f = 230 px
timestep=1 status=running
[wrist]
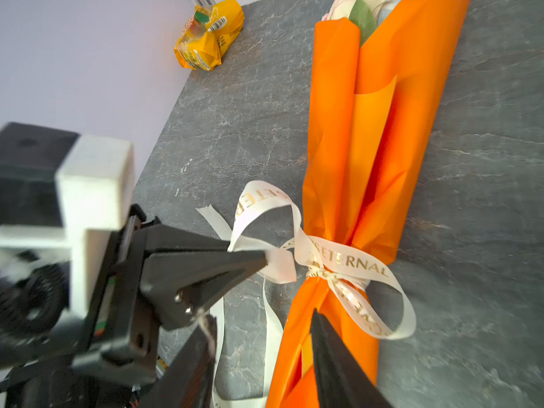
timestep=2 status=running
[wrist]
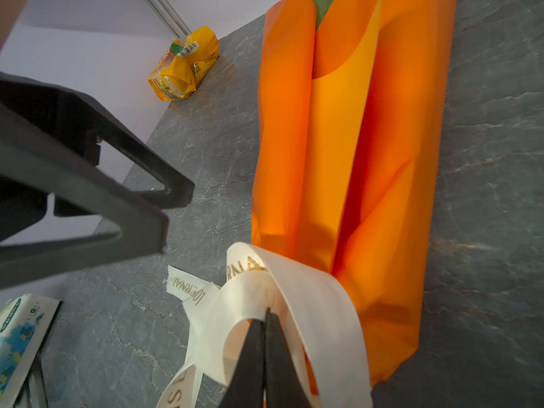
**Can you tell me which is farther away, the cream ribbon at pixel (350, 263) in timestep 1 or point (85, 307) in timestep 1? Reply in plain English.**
It would be the cream ribbon at pixel (350, 263) in timestep 1.

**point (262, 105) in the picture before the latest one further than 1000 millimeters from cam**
No.

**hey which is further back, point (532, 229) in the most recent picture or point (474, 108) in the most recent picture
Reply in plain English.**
The more distant is point (474, 108) in the most recent picture.

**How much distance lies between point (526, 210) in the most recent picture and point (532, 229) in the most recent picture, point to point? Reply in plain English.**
About 10 millimeters.

